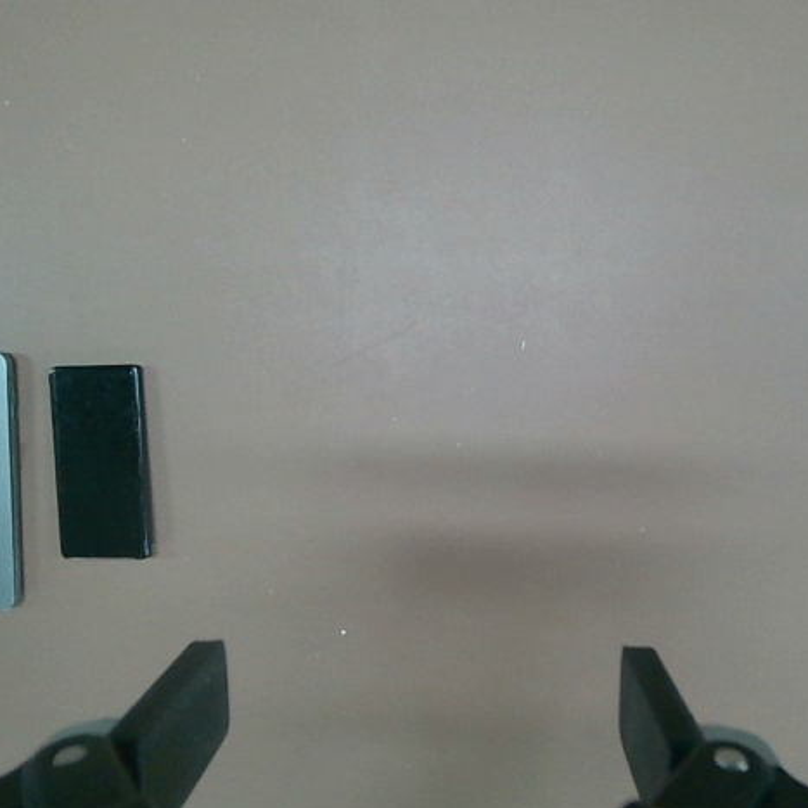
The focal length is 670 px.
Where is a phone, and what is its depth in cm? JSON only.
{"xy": [99, 424], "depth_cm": 53.1}
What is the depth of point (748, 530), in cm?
53.8
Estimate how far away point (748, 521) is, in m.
0.538
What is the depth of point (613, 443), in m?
0.532
